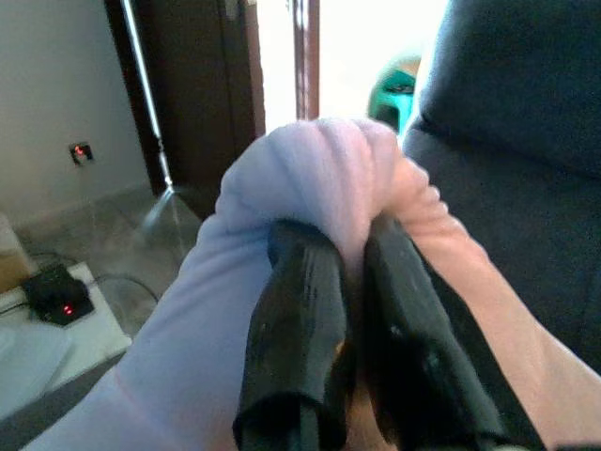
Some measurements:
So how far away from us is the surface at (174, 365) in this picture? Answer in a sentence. The distance between the lens and the surface at (174, 365) is 0.096 metres.
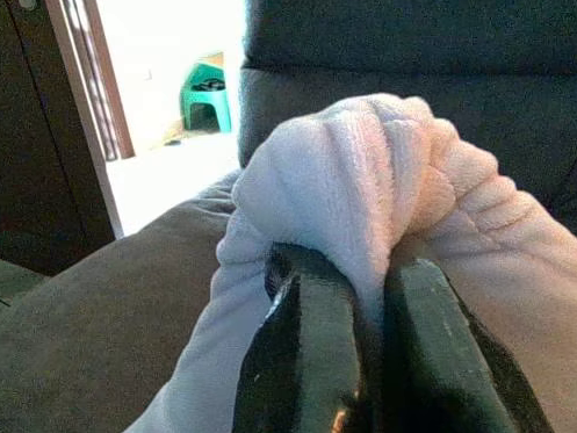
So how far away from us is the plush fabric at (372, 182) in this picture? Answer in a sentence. The distance between the lens and the plush fabric at (372, 182) is 0.083 metres.
